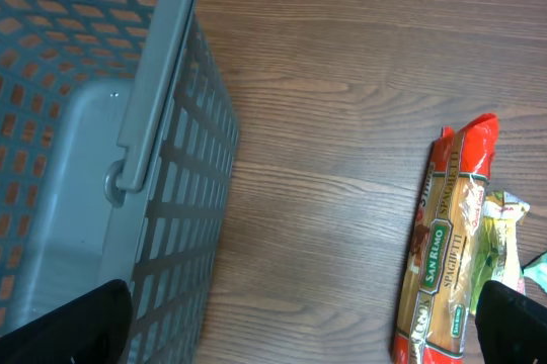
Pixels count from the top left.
The straight-line distance between the gripper tips and the green packet at (504, 210) is 330 mm.
The lateral offset of the grey basket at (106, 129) from the gripper fingertips is 261 mm left.
The camera is separated from the grey basket by 444 mm.
